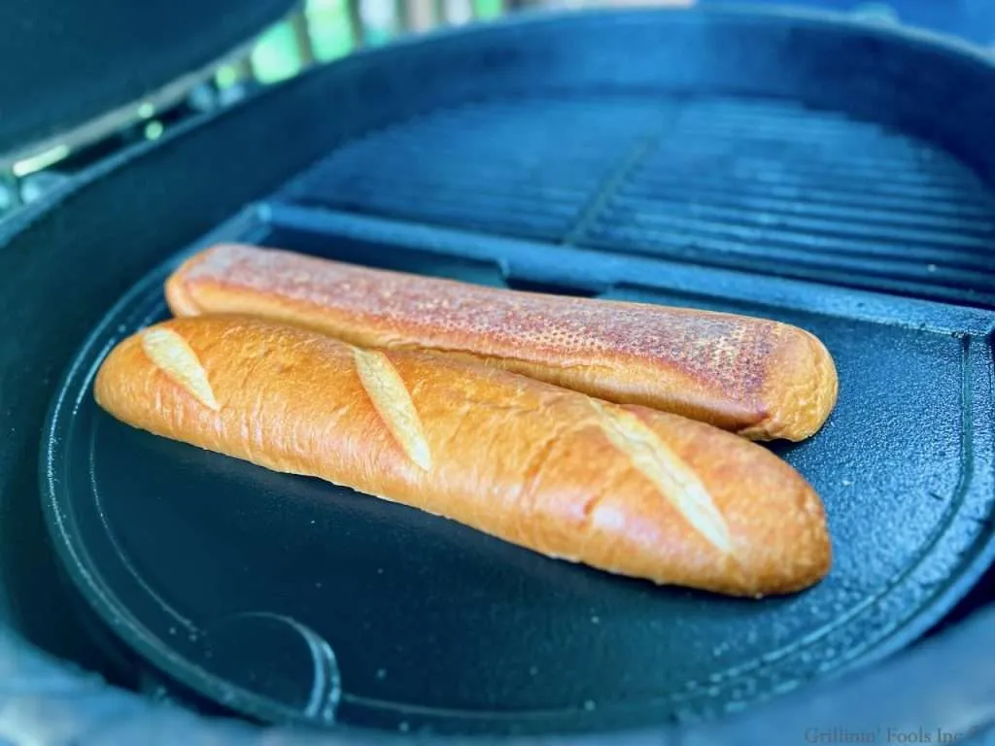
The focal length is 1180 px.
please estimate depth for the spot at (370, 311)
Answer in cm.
~66.7 centimetres
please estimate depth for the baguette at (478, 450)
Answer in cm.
~57.1 centimetres
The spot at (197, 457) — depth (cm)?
~63.2 centimetres
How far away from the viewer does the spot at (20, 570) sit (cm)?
~58.9 centimetres
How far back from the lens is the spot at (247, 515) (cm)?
~60.0 centimetres
